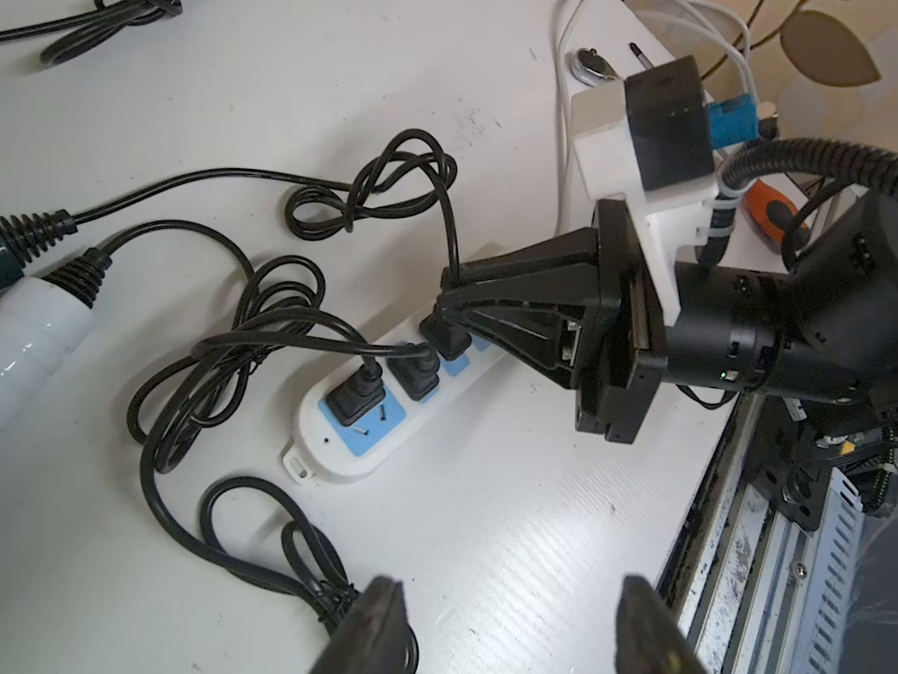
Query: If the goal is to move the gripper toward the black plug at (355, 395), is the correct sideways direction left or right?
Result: left
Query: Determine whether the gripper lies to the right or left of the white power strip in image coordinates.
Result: right
